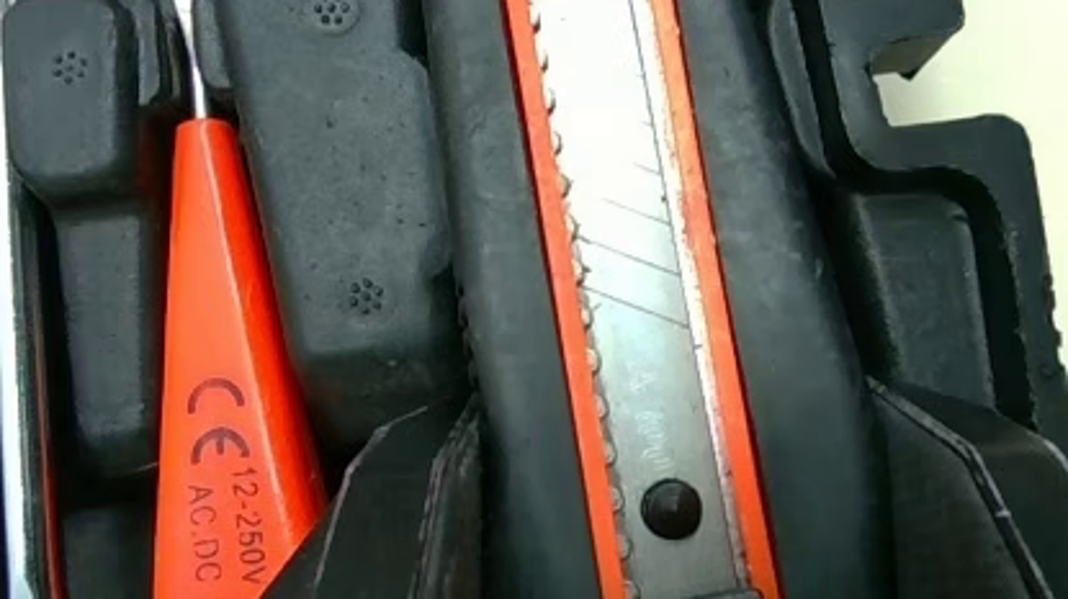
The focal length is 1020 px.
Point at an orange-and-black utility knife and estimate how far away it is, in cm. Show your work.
Pixel: (642, 381)
Edges: (474, 366), (851, 342)
Size in the image = √((851 - 474)² + (366 - 342)²) = 378 px
Real size ≈ 3.5 cm
Depth = focal length × real size / size in the image = 1020 × 3.5 / 378 = 9.4 cm
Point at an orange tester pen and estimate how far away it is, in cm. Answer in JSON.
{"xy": [230, 435], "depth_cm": 9.5}
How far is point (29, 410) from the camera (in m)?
0.099
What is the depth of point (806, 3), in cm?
9.4
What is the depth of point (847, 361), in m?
0.091
